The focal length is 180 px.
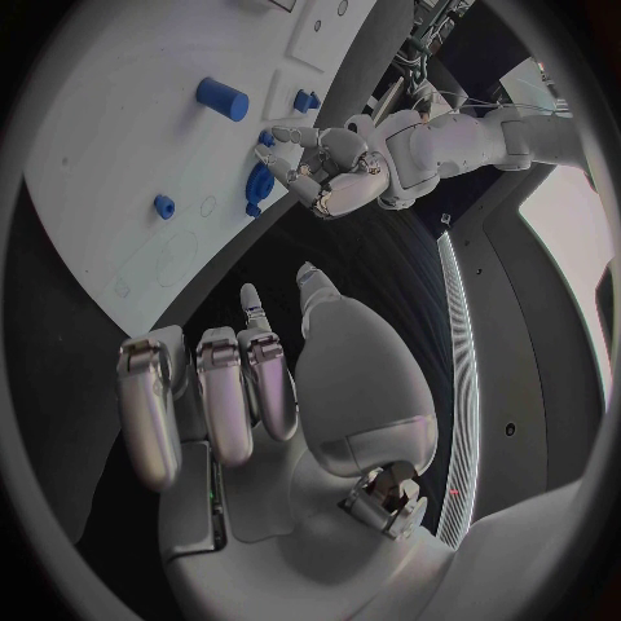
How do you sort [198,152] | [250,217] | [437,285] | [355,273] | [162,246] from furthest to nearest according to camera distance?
[437,285], [355,273], [250,217], [162,246], [198,152]

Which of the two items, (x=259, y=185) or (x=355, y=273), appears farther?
(x=355, y=273)

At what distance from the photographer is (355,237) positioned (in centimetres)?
113.2

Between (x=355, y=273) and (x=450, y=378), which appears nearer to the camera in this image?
(x=355, y=273)

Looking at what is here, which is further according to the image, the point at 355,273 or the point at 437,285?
the point at 437,285

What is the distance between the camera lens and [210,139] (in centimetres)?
11.3

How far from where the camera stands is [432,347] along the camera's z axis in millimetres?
1197

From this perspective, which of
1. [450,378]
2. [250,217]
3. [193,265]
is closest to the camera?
[193,265]

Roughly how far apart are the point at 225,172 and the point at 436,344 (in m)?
1.678

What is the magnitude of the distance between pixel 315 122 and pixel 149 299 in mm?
371

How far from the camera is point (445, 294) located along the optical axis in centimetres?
179.5

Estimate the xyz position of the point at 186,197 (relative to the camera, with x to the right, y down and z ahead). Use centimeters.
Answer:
(-11.5, -8.7, 13.2)

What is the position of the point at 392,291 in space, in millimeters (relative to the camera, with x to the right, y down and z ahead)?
(631, -106, 1166)

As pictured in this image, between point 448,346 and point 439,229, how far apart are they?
6.378 feet

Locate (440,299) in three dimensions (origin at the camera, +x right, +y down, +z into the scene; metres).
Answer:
(1.538, -0.096, 1.631)

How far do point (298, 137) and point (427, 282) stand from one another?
193.4 centimetres

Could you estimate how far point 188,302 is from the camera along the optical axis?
247mm

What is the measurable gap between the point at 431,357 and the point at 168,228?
1.554 m

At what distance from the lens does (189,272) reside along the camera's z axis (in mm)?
205

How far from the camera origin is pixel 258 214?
265mm

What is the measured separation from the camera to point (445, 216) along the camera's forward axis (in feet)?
7.146

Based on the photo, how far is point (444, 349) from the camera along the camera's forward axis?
1.285 m

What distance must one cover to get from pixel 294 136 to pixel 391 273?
4.157 feet
